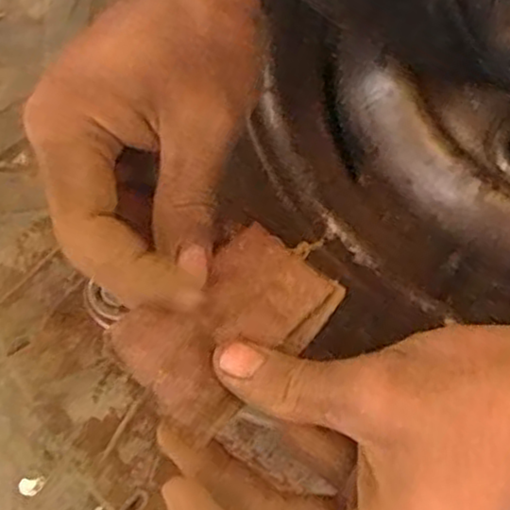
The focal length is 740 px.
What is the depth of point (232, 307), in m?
0.263
